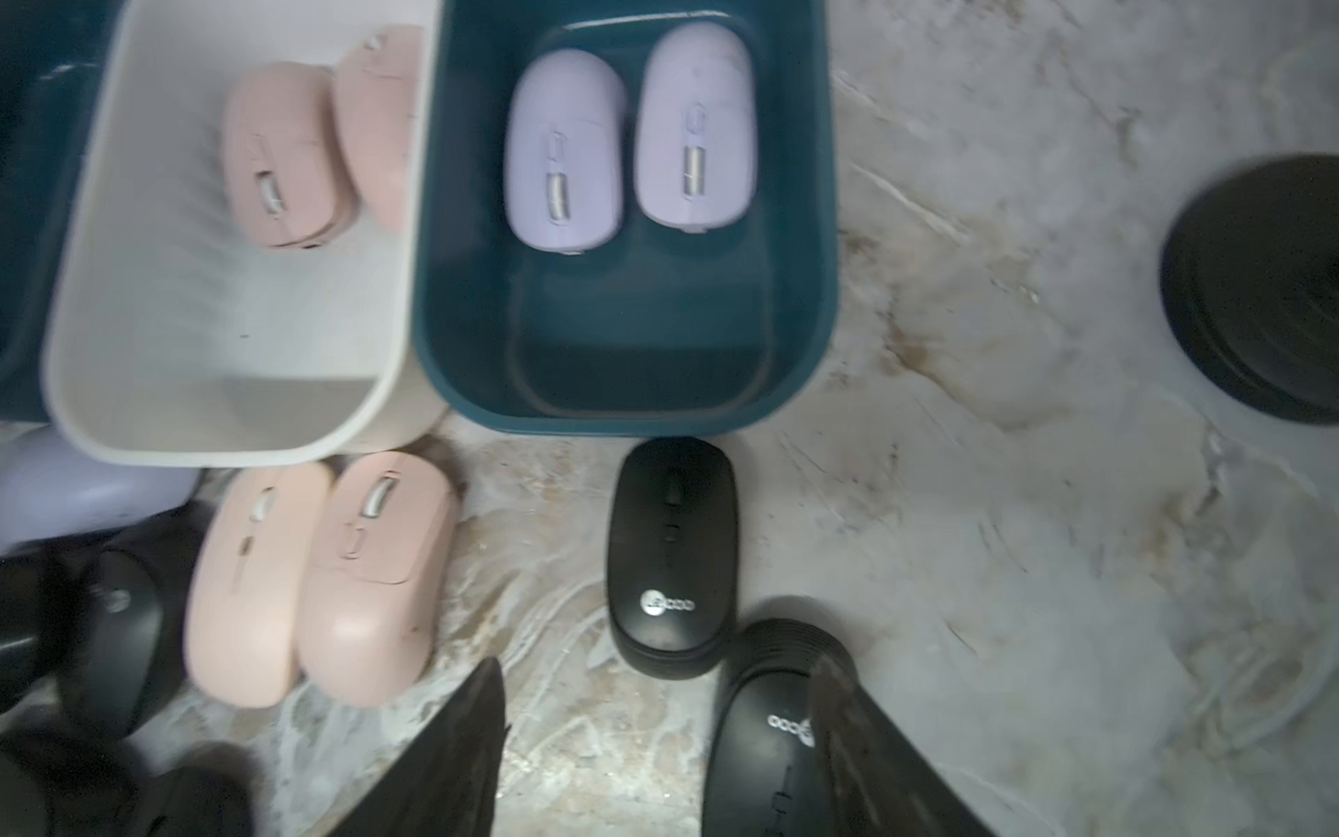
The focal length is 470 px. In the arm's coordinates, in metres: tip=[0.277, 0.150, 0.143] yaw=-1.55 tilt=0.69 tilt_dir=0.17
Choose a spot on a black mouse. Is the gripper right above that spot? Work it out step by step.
Black mouse: pixel (671, 573)
Going straight down, the gripper lands at: (691, 606)
Gap right in the image ≈ -0.009 m
Gap up in the image ≈ 0.012 m
Image right, in the arm's axes = (cos(yaw), sin(yaw)) = (cos(-1.55), sin(-1.55)) = (0.021, -1.000)
Image up, in the arm's axes = (-sin(yaw), cos(yaw)) = (1.000, 0.021)
Move = gap right × image right + gap up × image up = -0.009 × (0.021, -1.000) + 0.012 × (1.000, 0.021) = (0.012, 0.009) m
Goal = tip + move = (0.277, 0.150) + (0.012, 0.009) = (0.289, 0.159) m
Length of the move = √(0.012² + 0.009²) = 0.015 m
Lined up (within 0.02 m)? 0.015 < 0.02, so yes
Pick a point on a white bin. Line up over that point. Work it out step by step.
White bin: pixel (230, 353)
Going straight down, the gripper lands at: (691, 606)
Gap right in the image ≈ -0.257 m
Gap up in the image ≈ 0.116 m
Image right, in the arm's axes = (cos(yaw), sin(yaw)) = (cos(-1.55), sin(-1.55)) = (0.021, -1.000)
Image up, in the arm's axes = (-sin(yaw), cos(yaw)) = (1.000, 0.021)
Move = gap right × image right + gap up × image up = -0.257 × (0.021, -1.000) + 0.116 × (1.000, 0.021) = (0.111, 0.259) m
Goal = tip + move = (0.277, 0.150) + (0.111, 0.259) = (0.388, 0.409) m
Length of the move = √(0.111² + 0.259²) = 0.282 m
Lined up already (within 0.02 m)? 0.282 ≥ 0.02, so no
